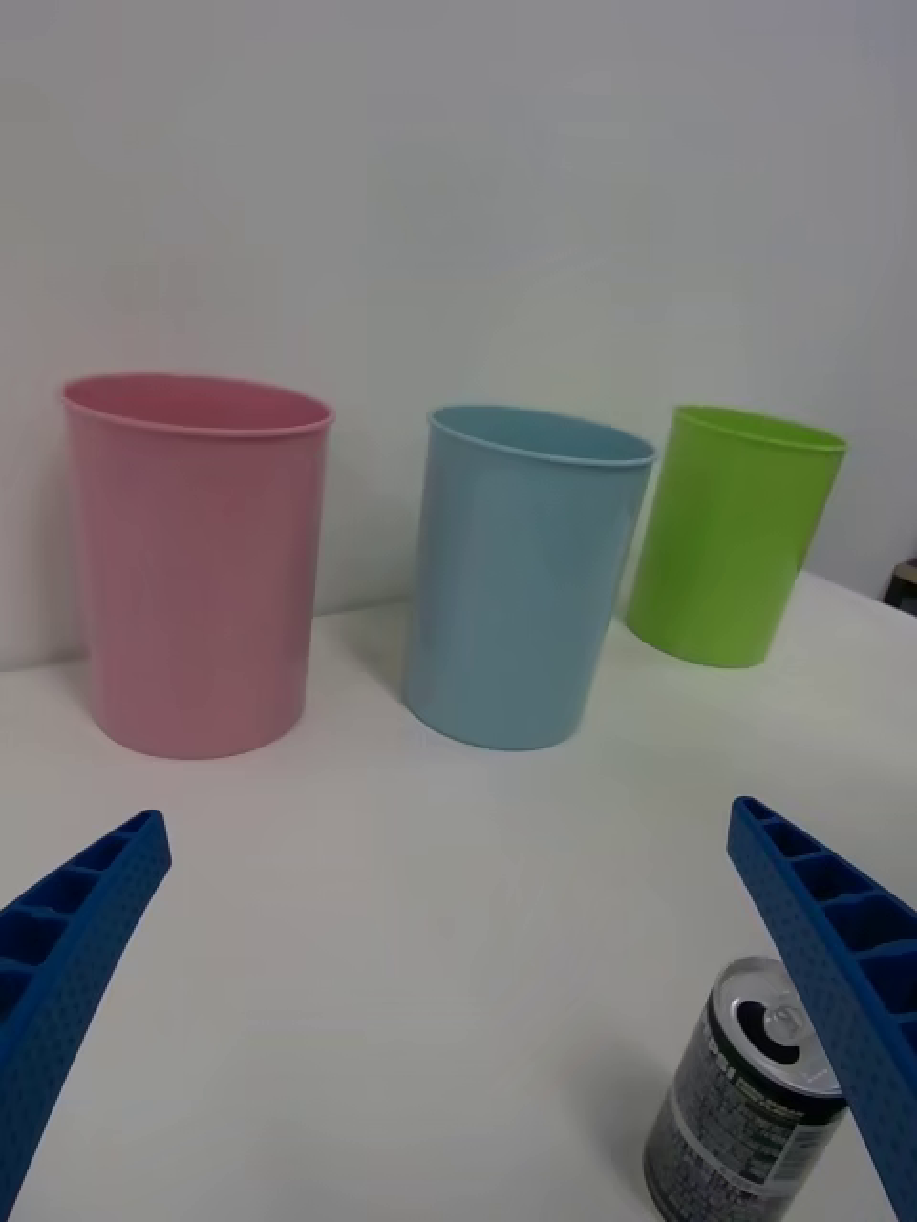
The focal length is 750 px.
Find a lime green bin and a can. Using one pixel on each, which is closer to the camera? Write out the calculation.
Lime green bin: at (730, 520), depth ≈ 67.6 cm
Can: at (753, 1096), depth ≈ 24.5 cm
Compare the depths: 24.5 < 67.6
Closer: can
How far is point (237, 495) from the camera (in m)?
0.43
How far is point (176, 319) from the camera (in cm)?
54.0
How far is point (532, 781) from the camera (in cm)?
53.2
